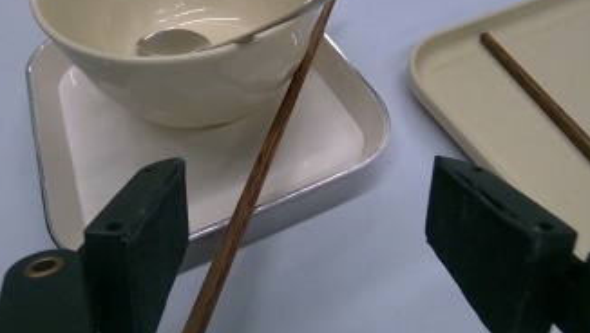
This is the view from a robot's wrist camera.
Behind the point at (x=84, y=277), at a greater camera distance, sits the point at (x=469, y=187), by 26 millimetres.
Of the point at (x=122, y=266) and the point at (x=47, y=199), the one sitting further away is the point at (x=47, y=199).
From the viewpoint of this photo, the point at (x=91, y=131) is 191 millimetres away.
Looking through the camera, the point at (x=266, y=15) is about 208 millimetres away.
